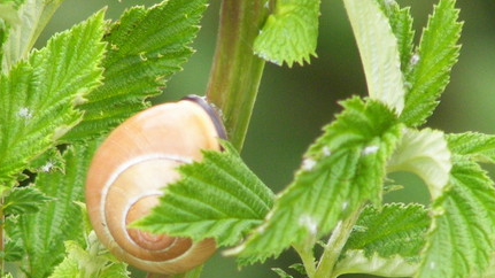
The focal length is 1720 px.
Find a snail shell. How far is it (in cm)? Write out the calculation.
Pixel: (145, 182)
Edge pixels: (129, 262), (170, 103)
Size in pixels = sqrt((170 - 129)**2 + (262 - 103)**2) = 164 px
Physical size ~ 2.0 cm
Depth = focal length * physical size / size in pixels = 1720 * 2.0 / 164 = 21.0 cm
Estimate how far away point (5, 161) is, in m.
0.206
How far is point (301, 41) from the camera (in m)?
0.196
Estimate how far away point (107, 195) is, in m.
0.211
